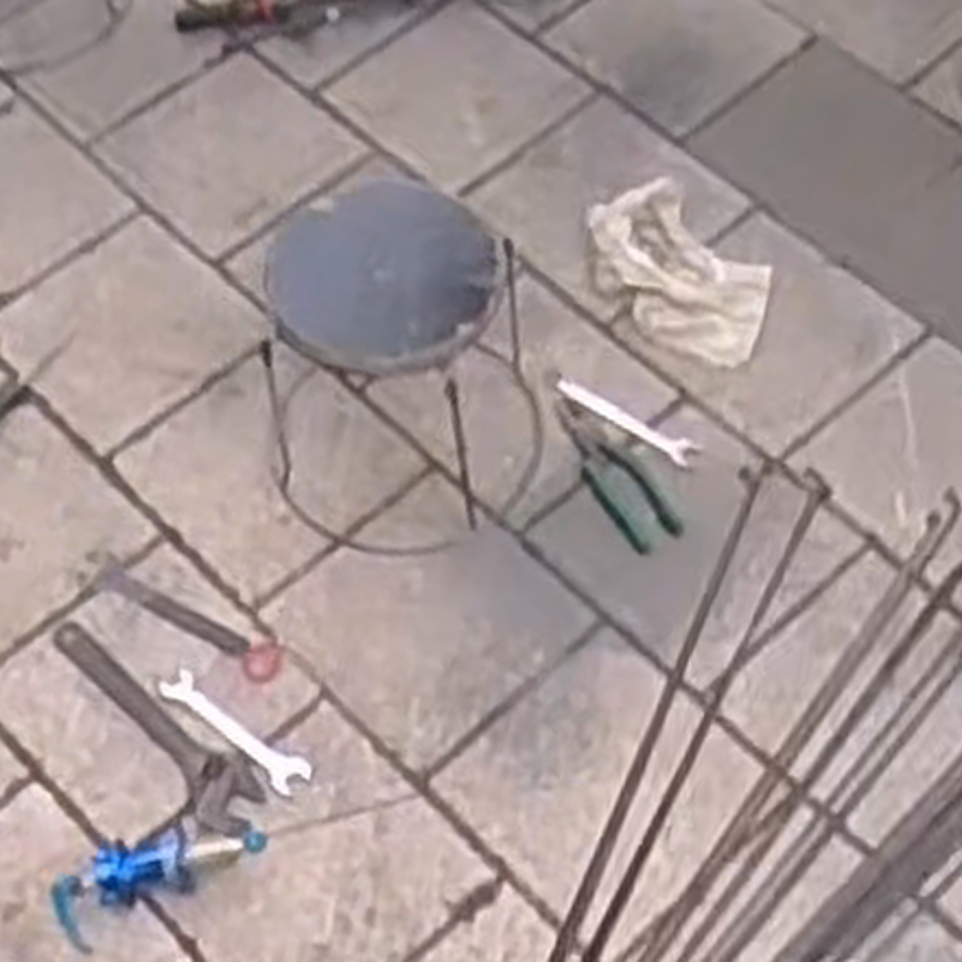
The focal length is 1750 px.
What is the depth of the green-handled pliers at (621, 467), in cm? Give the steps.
Edge pixels: (561, 398), (661, 543)
Real size across the view: about 17.8 cm
Size in the image = sqrt((661 - 561)^2 + (543 - 398)^2) = 176 px
Depth = focal length * real size / size in the image = 1750 * 17.8 / 176 = 177.0 cm
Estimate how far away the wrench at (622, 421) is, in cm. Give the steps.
Edge pixels: (557, 389), (688, 455)
Real size across the view: about 15.2 cm
Size in the image = sqrt((688 - 557)^2 + (455 - 389)^2) = 147 px
Depth = focal length * real size / size in the image = 1750 * 15.2 / 147 = 181.0 cm
